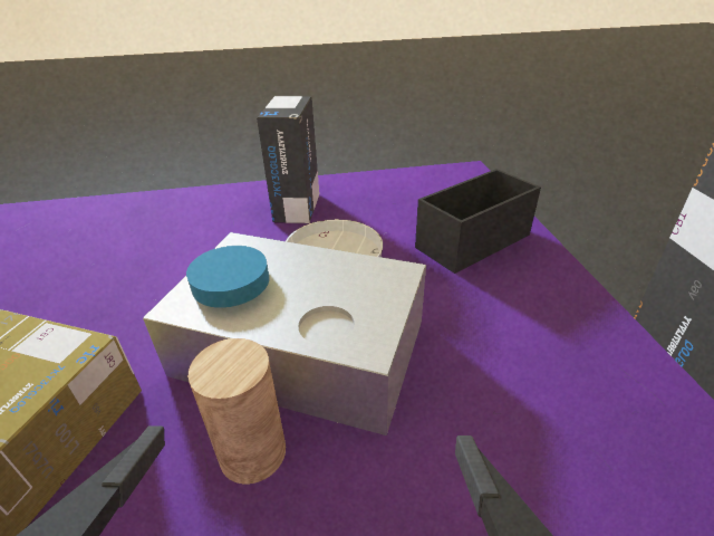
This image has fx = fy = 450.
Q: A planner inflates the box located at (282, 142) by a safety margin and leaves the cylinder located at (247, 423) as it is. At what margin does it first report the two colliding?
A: 20.0 cm
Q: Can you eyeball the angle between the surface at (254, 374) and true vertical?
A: 89 degrees
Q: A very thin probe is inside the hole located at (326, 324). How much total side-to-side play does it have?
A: 2.8 cm
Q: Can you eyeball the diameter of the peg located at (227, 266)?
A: 4.3 cm
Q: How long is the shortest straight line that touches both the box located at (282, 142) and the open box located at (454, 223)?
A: 9.6 cm
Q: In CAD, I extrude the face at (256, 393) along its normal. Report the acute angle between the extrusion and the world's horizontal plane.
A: 1 degree
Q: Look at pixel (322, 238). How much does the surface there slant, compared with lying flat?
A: 1 degree
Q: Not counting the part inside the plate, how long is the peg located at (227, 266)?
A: 1.1 cm
